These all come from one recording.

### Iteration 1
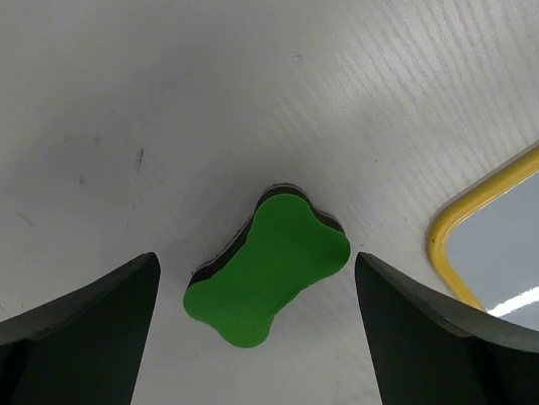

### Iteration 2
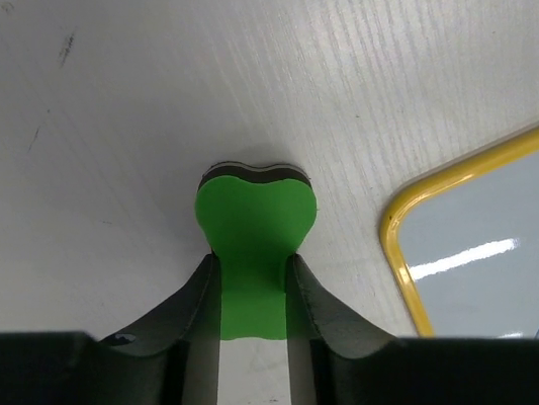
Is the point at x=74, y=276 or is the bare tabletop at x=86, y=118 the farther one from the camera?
the point at x=74, y=276
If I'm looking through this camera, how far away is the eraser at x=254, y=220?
13.5 centimeters
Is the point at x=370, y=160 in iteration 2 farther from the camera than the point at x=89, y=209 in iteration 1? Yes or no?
no
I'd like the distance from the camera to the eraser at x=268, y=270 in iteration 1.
16.1 centimeters
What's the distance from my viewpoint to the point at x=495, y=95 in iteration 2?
13.7 centimeters
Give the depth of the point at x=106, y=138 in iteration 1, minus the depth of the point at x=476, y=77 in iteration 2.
2.9 centimeters
